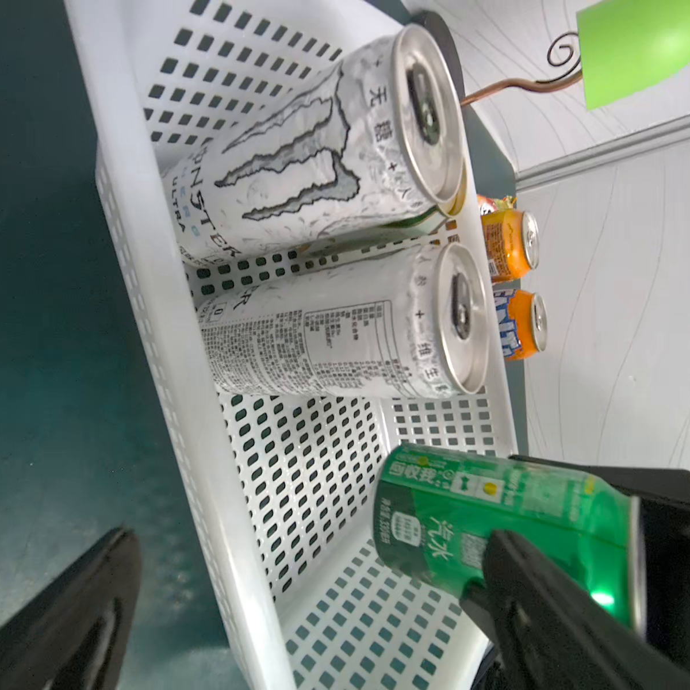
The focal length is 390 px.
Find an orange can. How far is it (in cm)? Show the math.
Pixel: (509, 226)
Edge pixels: (507, 209), (518, 278)
Apparent size = sqrt((518 - 507)^2 + (278 - 209)^2) = 70 px
Actual size: about 6.1 cm
Distance from the camera = focal length * actual size / apparent size = 390 * 6.1 / 70 = 34.0 cm
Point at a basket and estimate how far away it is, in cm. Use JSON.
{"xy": [329, 621], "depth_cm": 24.5}
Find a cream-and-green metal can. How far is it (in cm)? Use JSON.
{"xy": [448, 494], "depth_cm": 15.8}
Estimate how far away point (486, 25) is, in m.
0.509
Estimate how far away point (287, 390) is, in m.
0.181
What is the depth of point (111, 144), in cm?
9.6
